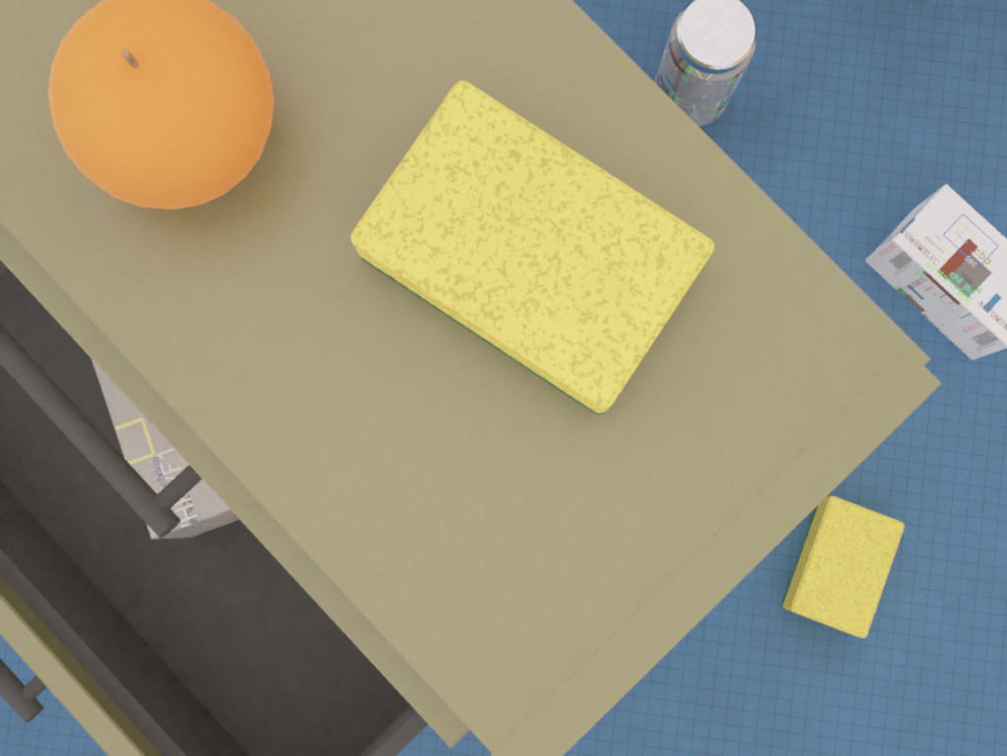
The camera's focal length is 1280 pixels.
- point (338,329) observed depth: 45.1 cm.
- Euclidean distance the sponge at (531,247) to the jar at (707,56): 59.6 cm.
- the jar at (707,56) distance from lens: 96.8 cm.
- more distant: the sponge at (531,247) or point (701,15): Point (701,15).
- point (136,740) distance to camera: 57.9 cm.
- depth of point (275,579): 68.0 cm.
- viewer distance to point (877,582): 102.3 cm.
